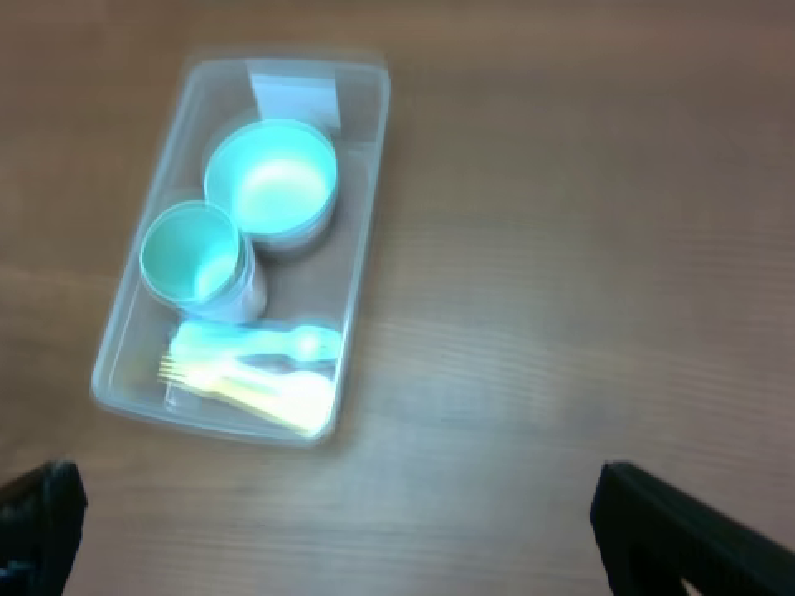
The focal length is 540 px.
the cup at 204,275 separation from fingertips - 14.7 inches.
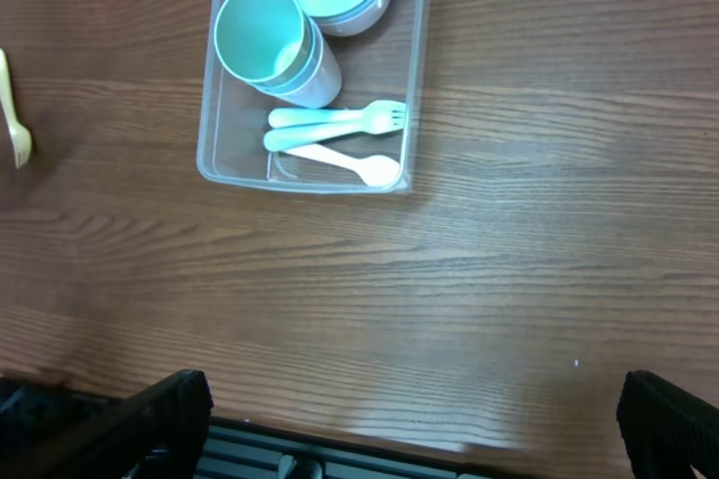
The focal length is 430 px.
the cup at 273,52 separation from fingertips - 14.7 inches.
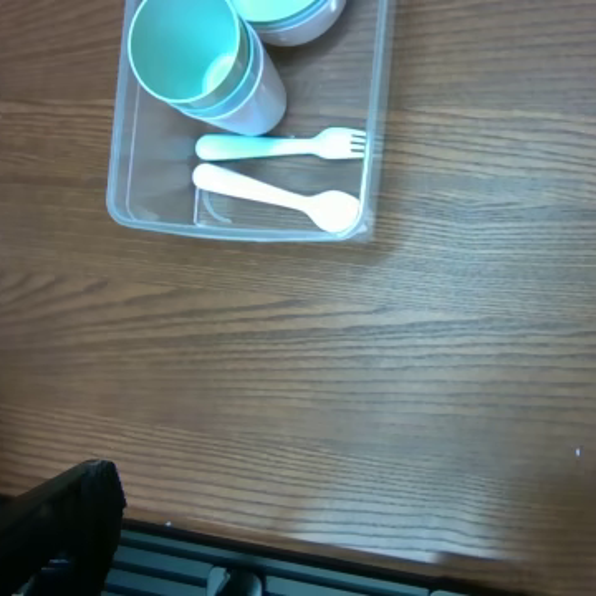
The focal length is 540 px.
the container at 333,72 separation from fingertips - 16.4 inches.
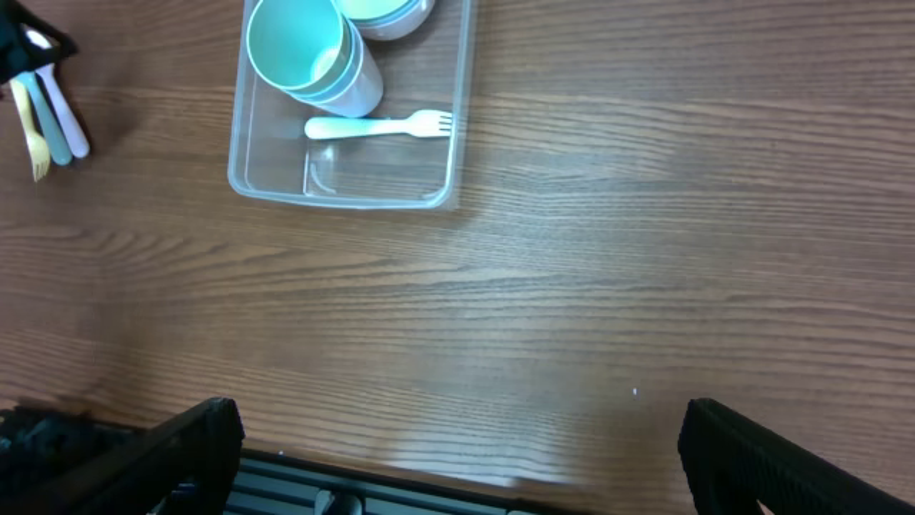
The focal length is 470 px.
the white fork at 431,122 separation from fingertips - 14.4 inches.
